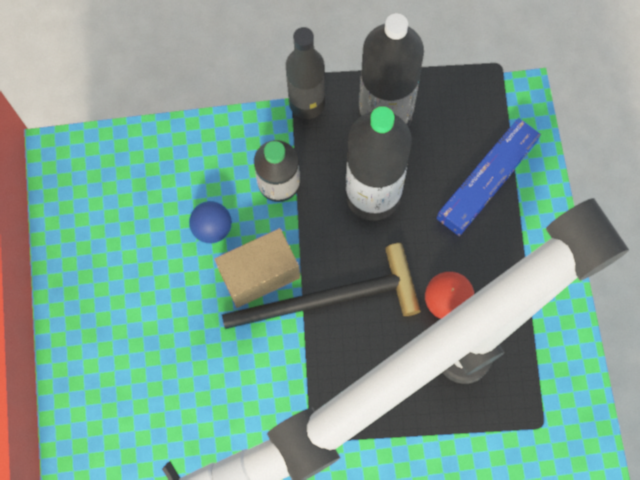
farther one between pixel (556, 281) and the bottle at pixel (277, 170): bottle at pixel (277, 170)
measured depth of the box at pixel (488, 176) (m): 1.6
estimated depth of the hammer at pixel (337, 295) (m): 1.6
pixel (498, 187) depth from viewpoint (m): 1.7
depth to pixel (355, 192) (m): 1.6
